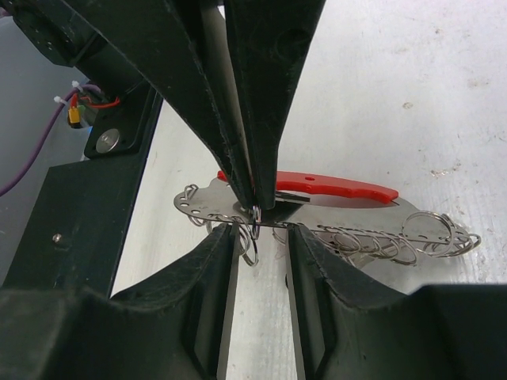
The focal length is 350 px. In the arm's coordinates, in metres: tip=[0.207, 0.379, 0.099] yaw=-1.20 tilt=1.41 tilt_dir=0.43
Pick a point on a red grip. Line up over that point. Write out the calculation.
Red grip: pixel (318, 185)
Spot straight below the gripper: (311, 282)
Gap right in the picture ≈ 0.020 m
Gap up in the picture ≈ 0.036 m
Picture right, in the arm's axes = (cos(yaw), sin(yaw)) = (cos(-1.20), sin(-1.20)) = (0.362, -0.932)
Picture up, in the arm's axes = (-sin(yaw), cos(yaw)) = (0.932, 0.362)
Move = gap right × picture right + gap up × picture up = 0.020 × (0.362, -0.932) + 0.036 × (0.932, 0.362) = (0.041, -0.006) m
Target = tip + move = (0.207, 0.379) + (0.041, -0.006) = (0.248, 0.373) m
Distance to move = √(0.041² + (-0.006)²) = 0.041 m
Lined up before the move (within 0.02 m)? 0.041 ≥ 0.02, so no
